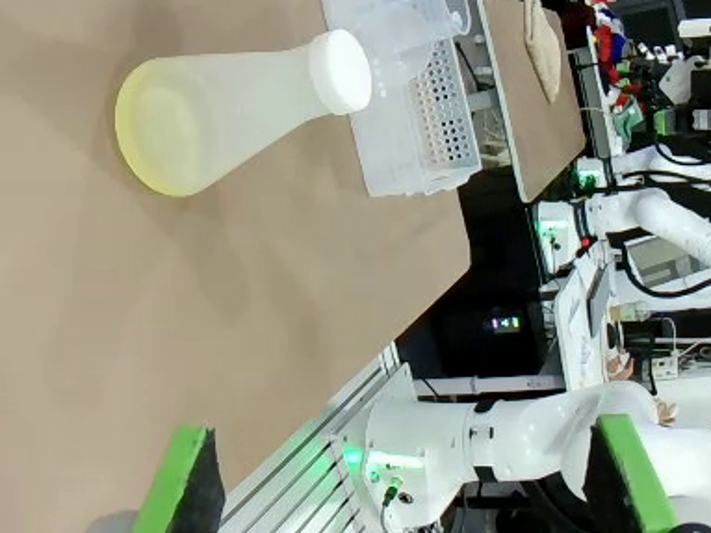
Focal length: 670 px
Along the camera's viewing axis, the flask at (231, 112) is 41 cm out.
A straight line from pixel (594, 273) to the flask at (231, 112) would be 210 cm long.
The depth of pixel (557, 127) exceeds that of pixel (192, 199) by 170 cm.
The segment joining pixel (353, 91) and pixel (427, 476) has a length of 64 cm.
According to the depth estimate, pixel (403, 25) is 71 cm from the camera.
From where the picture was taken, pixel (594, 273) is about 229 cm away.
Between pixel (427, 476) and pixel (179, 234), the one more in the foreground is pixel (179, 234).
